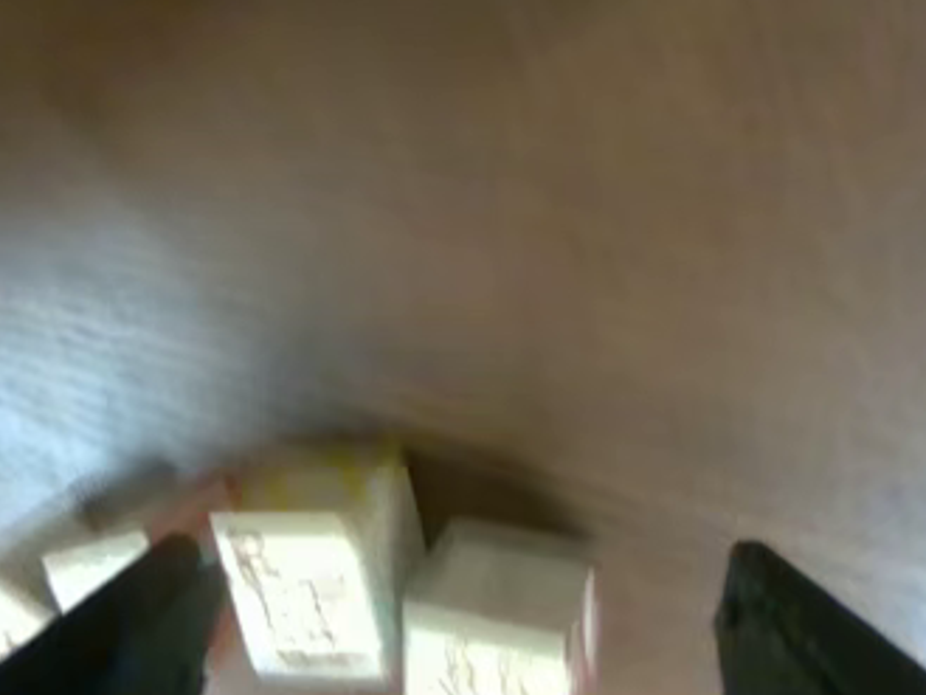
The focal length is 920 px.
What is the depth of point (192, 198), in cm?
19.2
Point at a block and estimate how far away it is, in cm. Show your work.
Pixel: (319, 538)
Edges: (233, 592), (420, 550)
Apparent span = sqrt((420 - 233)^2 + (592 - 550)^2) = 192 px
Real span ≈ 3.7 cm
Distance = focal length * real span / apparent span = 920 * 3.7 / 192 = 17.7 cm
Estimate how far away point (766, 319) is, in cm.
16.0
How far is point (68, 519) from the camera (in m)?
0.22
